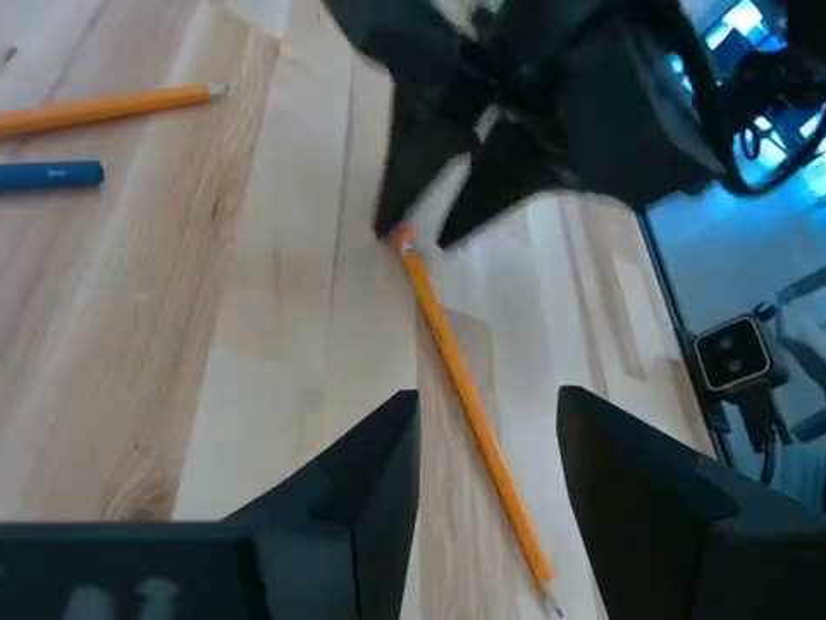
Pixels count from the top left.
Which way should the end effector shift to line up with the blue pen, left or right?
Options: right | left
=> left
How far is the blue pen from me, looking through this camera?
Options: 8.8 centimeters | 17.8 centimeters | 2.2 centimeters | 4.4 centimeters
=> 17.8 centimeters
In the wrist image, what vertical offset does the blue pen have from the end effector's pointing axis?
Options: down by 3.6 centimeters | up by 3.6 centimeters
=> up by 3.6 centimeters
